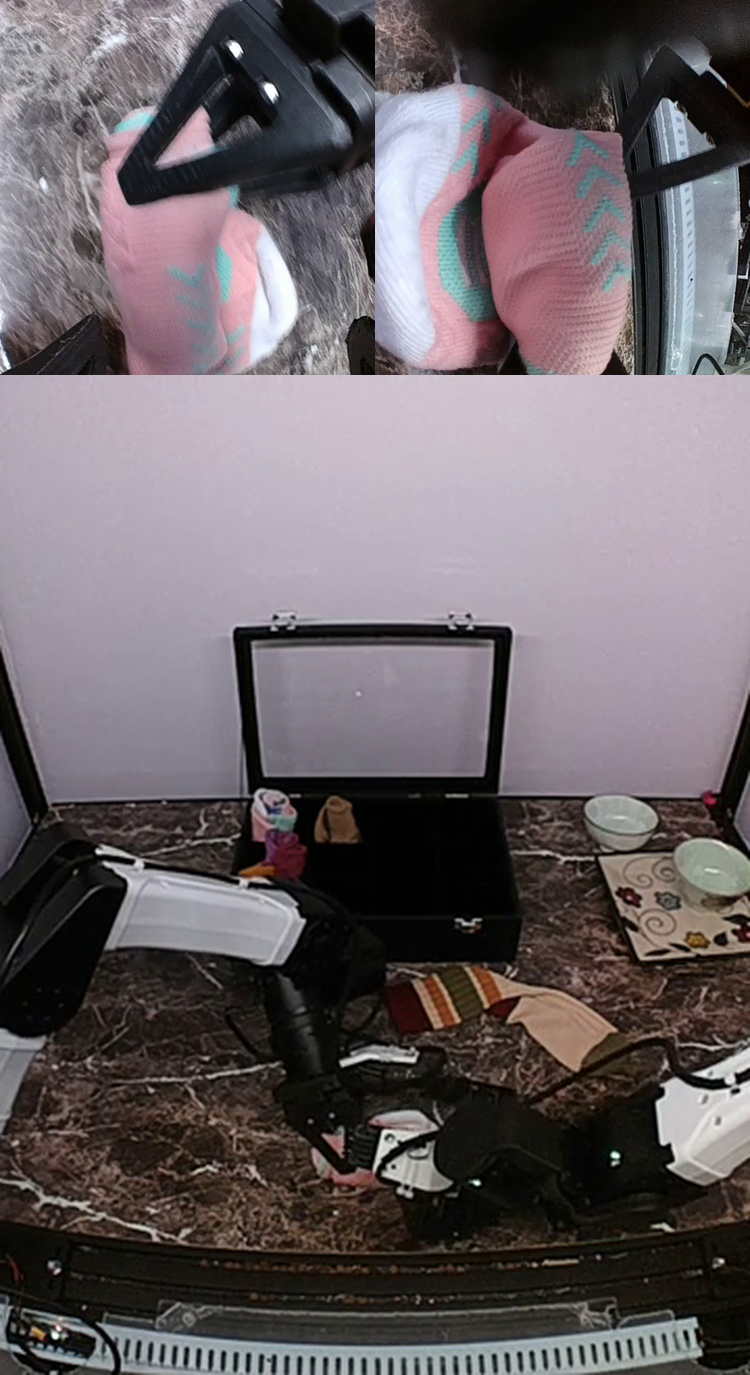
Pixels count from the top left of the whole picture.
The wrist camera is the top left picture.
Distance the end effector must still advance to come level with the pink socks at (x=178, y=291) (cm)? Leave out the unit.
0.5

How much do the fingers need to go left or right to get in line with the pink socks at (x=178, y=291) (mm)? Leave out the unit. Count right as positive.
-17

